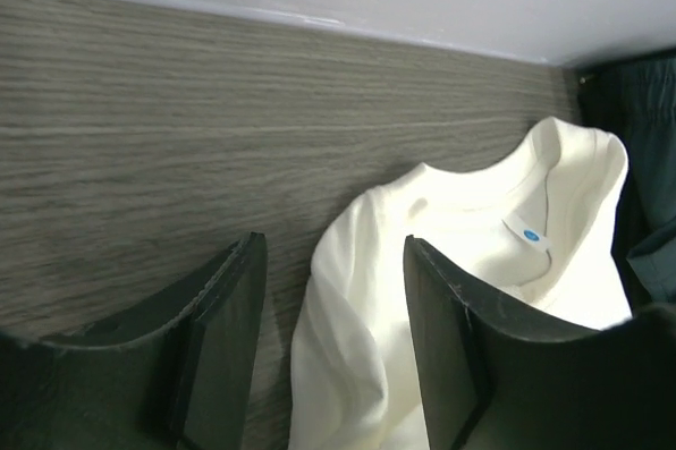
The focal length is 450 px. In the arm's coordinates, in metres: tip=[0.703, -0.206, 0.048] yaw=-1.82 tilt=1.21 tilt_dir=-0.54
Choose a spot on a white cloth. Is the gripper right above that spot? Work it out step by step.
White cloth: pixel (356, 395)
Where the gripper would land: (298, 247)
Gap right in the picture: about 0.005 m
Gap up in the picture: about -0.047 m
Picture right, in the arm's axes = (cos(yaw), sin(yaw)) = (cos(-1.82), sin(-1.82)) = (-0.247, -0.969)
Picture up, in the arm's axes = (-sin(yaw), cos(yaw)) = (0.969, -0.247)
Move = gap right * picture right + gap up * picture up = 0.005 * (-0.247, -0.969) + (-0.047) * (0.969, -0.247) = (-0.047, 0.007) m
Goal = tip + move = (0.703, -0.206) + (-0.047, 0.007) = (0.656, -0.199) m
Length of the move = sqrt((-0.047)^2 + 0.007^2) = 0.048 m
Lined up (within 0.02 m)? 0.048 >= 0.02, so no
